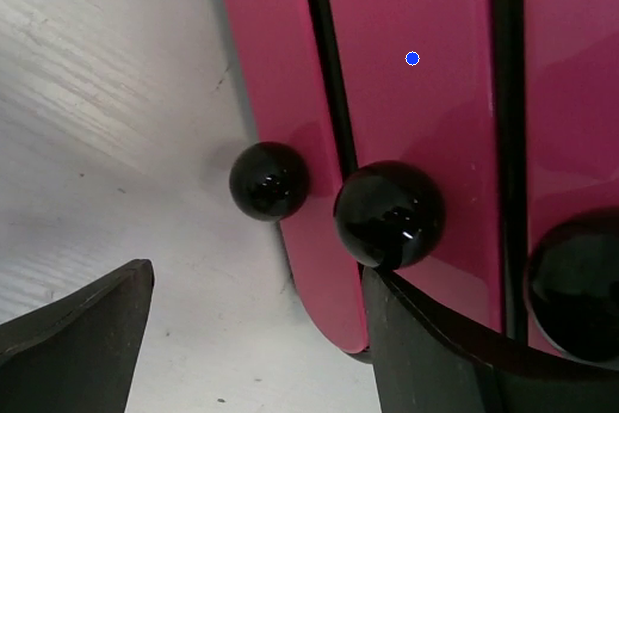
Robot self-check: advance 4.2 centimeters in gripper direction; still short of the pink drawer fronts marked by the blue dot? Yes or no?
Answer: no
